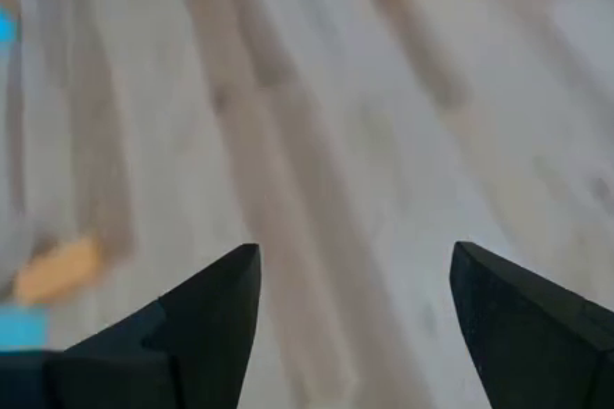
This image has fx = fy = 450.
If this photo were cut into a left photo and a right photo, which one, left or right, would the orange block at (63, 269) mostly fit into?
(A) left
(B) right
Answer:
A
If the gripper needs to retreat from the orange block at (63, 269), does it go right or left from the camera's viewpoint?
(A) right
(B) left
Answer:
A
